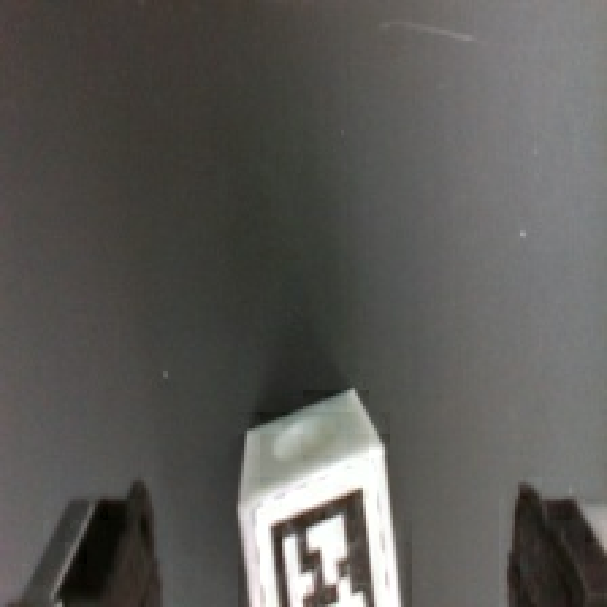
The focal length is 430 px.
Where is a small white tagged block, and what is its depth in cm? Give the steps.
Position in the image: (315, 513)
Endpoints: (238, 513), (389, 496)
Size in the image = √((389 - 238)² + (513 - 496)²) = 152 px
True size ≈ 3.1 cm
Depth = focal length · true size / size in the image = 430 · 3.1 / 152 = 8.8 cm
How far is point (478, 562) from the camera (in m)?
0.124
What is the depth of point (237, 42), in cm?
11.1
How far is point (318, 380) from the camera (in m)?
0.117
